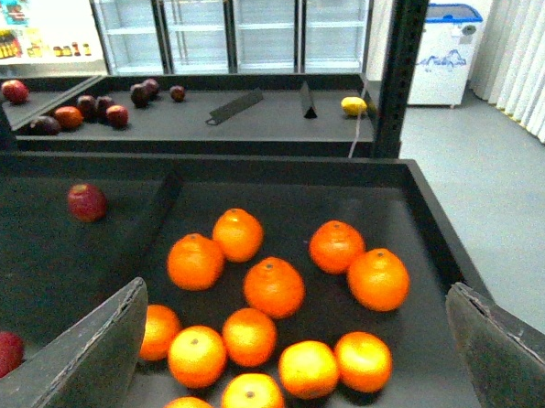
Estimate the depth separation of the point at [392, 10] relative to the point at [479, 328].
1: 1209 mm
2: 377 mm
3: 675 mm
3
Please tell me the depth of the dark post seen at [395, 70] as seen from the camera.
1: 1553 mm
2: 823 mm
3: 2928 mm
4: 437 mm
2
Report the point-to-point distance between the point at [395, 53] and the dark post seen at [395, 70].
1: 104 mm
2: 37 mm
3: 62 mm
2
